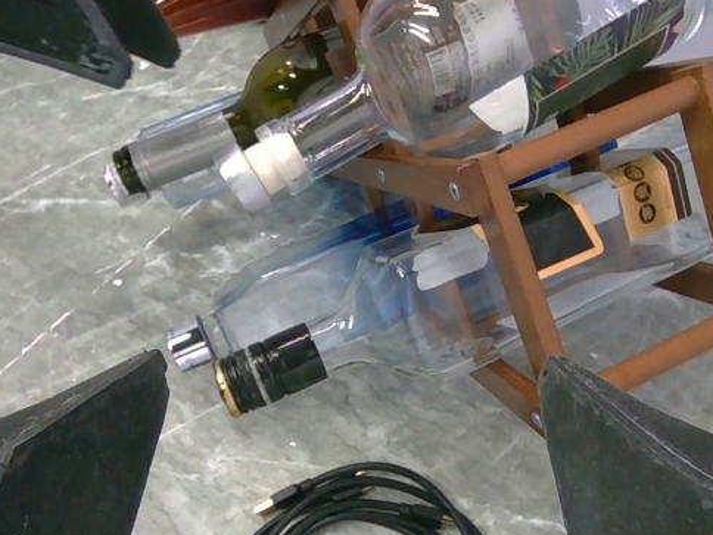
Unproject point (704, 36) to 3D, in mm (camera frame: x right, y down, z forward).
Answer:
(291, -193, 530)

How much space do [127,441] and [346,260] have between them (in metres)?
0.262

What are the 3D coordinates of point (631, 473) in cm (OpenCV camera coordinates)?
(4.1, 3.1, 9.3)

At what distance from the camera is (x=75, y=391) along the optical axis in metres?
0.118

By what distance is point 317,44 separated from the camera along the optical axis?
0.377 m

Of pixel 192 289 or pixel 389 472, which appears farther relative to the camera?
pixel 192 289

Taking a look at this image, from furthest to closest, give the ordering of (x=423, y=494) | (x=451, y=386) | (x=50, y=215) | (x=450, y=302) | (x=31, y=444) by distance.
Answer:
(x=50, y=215)
(x=451, y=386)
(x=423, y=494)
(x=450, y=302)
(x=31, y=444)

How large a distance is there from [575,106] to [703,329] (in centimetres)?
11.4

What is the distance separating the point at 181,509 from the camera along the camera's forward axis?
0.415 metres

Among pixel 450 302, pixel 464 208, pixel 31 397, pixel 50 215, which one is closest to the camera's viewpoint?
pixel 464 208

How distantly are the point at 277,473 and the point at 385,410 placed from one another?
0.273 ft

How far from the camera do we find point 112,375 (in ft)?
0.416

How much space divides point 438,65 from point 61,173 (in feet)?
1.448

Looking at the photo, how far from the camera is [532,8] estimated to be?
10.62 inches

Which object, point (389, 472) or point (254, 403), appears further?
point (389, 472)

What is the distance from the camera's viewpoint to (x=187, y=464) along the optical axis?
0.430 meters

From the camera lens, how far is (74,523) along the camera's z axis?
10.6 cm

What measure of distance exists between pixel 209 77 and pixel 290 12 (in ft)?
0.868

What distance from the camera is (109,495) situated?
119 mm

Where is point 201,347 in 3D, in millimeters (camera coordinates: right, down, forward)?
(-93, 48, 385)

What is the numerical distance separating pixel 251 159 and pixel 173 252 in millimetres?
270

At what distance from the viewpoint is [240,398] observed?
28.8cm

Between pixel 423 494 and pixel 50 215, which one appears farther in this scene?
pixel 50 215
